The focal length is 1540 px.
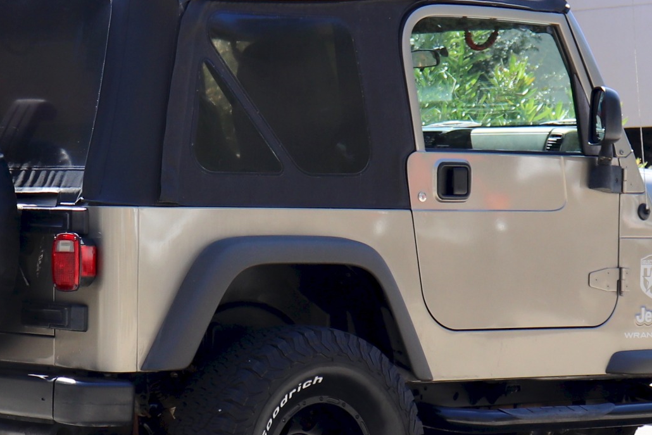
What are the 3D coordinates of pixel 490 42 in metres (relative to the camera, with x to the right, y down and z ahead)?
(0.66, -0.70, 6.22)

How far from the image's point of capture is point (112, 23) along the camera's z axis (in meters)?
5.30

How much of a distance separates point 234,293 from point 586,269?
4.87 ft

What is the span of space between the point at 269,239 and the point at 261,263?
0.10 meters

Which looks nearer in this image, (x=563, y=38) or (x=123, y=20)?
(x=123, y=20)

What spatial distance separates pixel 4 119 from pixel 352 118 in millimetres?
1280

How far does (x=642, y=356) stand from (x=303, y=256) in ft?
5.71

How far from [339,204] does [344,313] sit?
569 mm

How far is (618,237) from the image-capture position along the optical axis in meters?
6.29

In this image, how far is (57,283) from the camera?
510 cm

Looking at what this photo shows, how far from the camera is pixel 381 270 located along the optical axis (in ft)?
18.1

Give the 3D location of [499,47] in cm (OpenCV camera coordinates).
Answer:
(70, -68, 623)

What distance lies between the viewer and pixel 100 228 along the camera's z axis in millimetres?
5053

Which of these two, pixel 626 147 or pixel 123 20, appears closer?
pixel 123 20

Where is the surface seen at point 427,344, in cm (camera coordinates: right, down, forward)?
(38, 47, 574)

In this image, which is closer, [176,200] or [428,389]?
[176,200]

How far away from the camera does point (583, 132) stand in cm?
626

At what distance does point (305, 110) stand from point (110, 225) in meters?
0.94

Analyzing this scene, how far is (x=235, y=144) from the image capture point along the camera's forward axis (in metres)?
5.41

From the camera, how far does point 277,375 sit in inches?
205

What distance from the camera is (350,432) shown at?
5.53 meters
